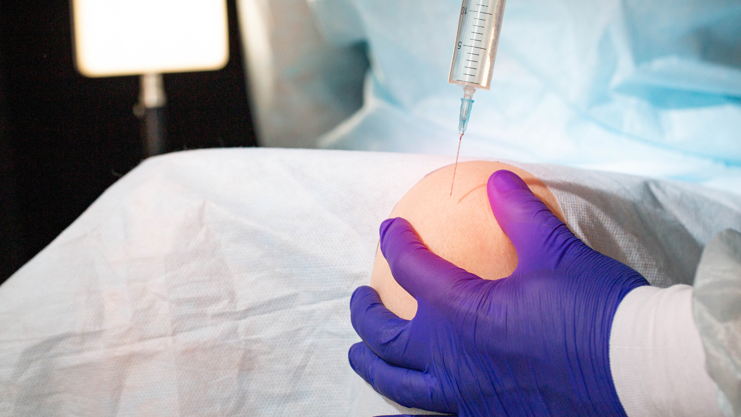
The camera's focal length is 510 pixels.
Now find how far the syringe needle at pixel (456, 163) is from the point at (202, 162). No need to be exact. ~6 inches.
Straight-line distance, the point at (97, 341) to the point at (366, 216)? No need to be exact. ~5 inches.
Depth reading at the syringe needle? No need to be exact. ~9 inches.
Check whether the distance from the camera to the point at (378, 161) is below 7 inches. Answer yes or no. No.
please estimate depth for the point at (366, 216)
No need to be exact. ~10 inches.
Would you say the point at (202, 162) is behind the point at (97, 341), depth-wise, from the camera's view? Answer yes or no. Yes.
